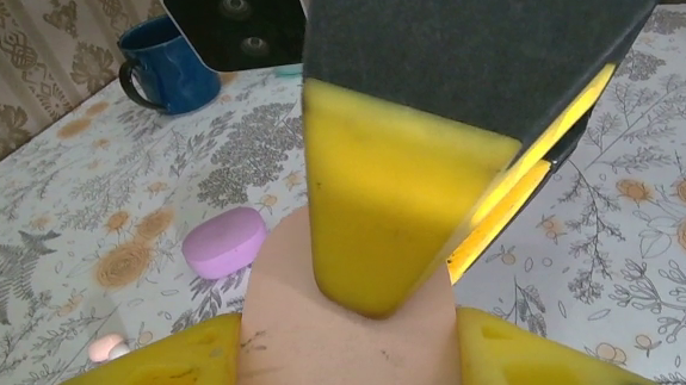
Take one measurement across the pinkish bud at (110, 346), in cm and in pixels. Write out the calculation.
Physical size ≈ 2.2 cm
Opposite edges: (88, 354), (124, 342)
Size in the image = sqrt((124 - 88)^2 + (354 - 342)^2) = 38 px
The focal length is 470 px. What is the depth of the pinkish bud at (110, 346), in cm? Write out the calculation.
Depth = focal length * physical size / size in the image = 470 * 2.2 / 38 = 27.2 cm
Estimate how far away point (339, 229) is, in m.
0.08
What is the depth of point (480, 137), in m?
0.06
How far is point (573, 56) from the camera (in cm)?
6.5
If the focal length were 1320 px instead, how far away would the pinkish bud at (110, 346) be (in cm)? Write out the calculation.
Depth = focal length * physical size / size in the image = 1320 * 2.2 / 38 = 76.4 cm
